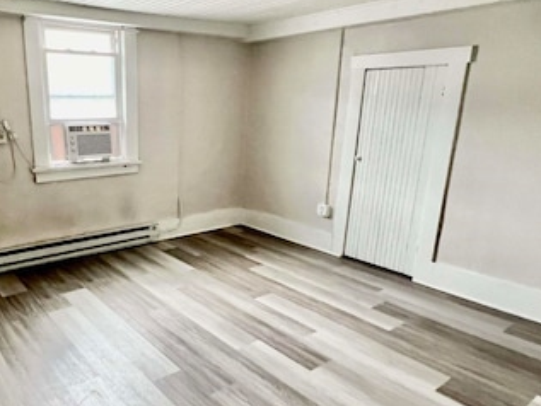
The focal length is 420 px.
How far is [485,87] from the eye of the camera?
3.53m

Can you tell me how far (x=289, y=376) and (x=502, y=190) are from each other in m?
2.18

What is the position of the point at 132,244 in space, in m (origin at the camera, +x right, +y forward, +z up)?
(-1.52, 4.25, -0.45)

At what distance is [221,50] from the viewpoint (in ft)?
15.7

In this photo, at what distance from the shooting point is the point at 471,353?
289cm

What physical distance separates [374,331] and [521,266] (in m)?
1.24

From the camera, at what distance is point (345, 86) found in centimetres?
428

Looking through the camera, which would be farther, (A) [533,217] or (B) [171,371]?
(A) [533,217]

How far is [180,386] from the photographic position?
216 centimetres

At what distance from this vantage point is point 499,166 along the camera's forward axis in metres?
3.52

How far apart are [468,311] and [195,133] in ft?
10.0

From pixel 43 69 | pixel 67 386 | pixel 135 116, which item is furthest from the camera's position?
pixel 135 116

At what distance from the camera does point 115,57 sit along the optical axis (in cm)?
388

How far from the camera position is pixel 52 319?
8.60 ft

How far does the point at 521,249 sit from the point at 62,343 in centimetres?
327

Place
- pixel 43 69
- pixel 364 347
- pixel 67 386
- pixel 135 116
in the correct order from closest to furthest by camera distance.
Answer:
pixel 67 386, pixel 364 347, pixel 43 69, pixel 135 116

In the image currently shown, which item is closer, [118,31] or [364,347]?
[364,347]

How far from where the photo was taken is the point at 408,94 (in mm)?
3897

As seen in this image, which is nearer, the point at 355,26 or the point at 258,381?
the point at 258,381

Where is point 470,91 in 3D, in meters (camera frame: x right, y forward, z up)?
(1.39, 3.59, 0.82)

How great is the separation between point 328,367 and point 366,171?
7.11ft

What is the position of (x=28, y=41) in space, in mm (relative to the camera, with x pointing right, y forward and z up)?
(-2061, 3226, 1363)

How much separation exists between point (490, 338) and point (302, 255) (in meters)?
1.78
